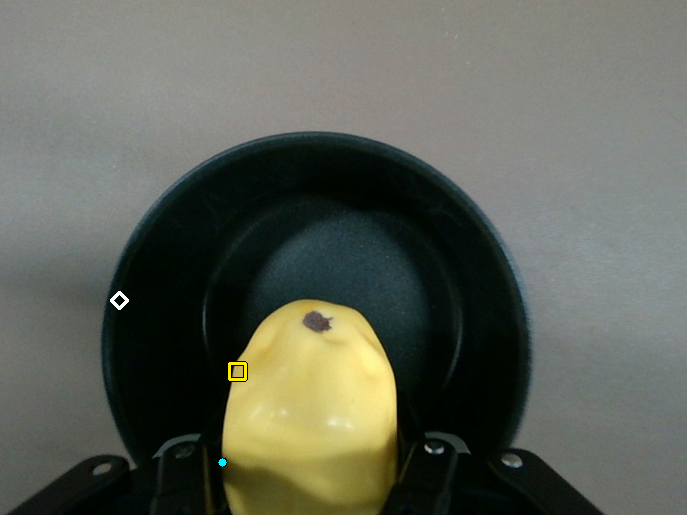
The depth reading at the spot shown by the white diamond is 170 mm.
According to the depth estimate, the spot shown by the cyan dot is 120 mm from the camera.
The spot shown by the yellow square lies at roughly 119 mm from the camera.
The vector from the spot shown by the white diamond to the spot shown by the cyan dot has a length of 87 mm.
